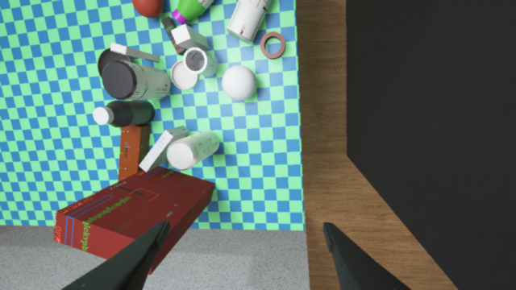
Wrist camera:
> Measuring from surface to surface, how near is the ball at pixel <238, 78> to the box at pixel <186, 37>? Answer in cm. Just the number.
7
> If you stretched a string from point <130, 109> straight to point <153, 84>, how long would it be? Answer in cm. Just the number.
7
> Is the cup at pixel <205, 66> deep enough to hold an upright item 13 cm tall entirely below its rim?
No.
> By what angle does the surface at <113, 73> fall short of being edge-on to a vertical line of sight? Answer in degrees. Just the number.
90
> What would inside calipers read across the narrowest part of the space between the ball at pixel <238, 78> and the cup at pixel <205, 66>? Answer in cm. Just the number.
3
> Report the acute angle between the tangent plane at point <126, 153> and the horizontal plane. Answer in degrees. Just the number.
0
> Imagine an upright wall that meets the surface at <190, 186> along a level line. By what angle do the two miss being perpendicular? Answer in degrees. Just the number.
90
